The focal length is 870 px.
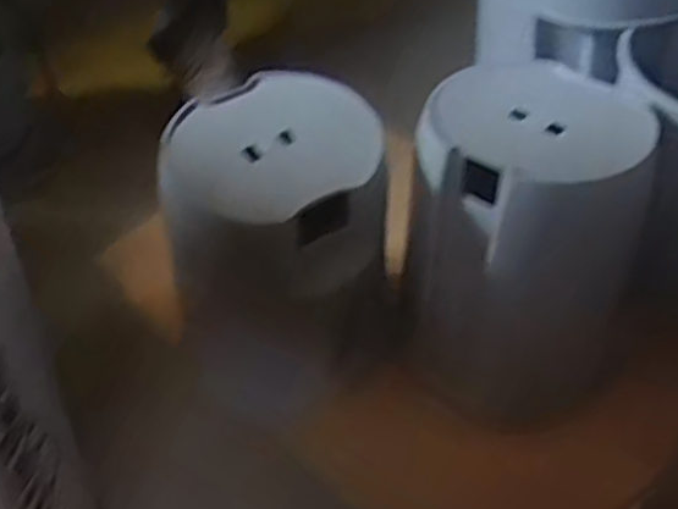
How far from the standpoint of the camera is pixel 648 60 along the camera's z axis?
1085 millimetres

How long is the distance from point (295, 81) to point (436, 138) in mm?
170

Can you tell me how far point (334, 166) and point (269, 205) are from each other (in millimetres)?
77

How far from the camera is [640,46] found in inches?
41.75

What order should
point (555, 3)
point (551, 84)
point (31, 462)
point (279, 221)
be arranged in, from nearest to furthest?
point (31, 462), point (279, 221), point (551, 84), point (555, 3)

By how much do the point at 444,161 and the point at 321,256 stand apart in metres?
0.154

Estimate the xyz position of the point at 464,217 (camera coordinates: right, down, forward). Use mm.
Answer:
(130, -39, 920)

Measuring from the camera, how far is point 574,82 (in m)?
0.931

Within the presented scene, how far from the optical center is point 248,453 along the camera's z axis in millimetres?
1008

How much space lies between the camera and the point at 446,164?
85.9 cm

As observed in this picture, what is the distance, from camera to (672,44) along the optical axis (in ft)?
3.465

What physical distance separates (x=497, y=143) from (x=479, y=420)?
1.031 ft

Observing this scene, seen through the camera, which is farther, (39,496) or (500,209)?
(500,209)

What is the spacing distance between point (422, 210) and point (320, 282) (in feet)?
0.450

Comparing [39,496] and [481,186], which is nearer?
[39,496]

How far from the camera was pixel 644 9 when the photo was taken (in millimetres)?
1180

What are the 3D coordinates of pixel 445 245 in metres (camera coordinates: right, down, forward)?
(0.116, -0.010, 0.972)

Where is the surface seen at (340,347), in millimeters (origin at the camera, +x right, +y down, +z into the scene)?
(1, 100, 947)

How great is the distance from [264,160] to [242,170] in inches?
1.02

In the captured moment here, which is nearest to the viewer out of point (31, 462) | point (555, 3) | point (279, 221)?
point (31, 462)

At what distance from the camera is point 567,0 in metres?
1.146

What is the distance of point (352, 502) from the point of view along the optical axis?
3.307ft

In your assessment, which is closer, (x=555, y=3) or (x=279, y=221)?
(x=279, y=221)
